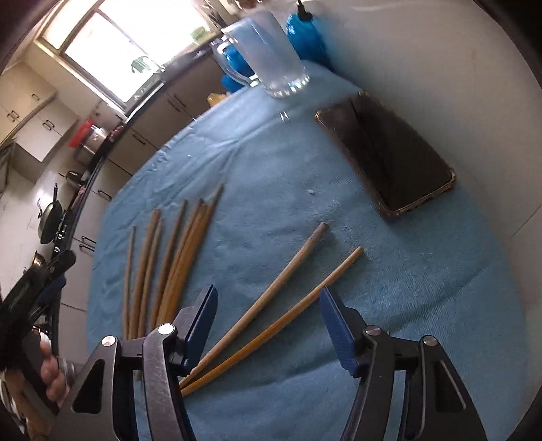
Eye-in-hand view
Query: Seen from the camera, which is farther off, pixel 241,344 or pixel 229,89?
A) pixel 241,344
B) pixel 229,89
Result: B)
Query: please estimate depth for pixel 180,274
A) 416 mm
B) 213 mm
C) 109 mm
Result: B)
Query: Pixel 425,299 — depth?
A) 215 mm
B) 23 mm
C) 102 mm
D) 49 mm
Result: C)
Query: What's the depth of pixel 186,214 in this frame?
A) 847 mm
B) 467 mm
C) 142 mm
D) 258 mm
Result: D)
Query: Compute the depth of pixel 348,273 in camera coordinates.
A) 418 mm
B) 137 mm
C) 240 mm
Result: B)
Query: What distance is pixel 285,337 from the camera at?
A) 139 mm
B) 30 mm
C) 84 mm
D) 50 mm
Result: A)
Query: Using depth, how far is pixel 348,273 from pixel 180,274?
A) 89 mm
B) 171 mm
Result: B)
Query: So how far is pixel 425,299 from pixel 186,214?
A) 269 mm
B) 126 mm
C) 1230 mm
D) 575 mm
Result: A)
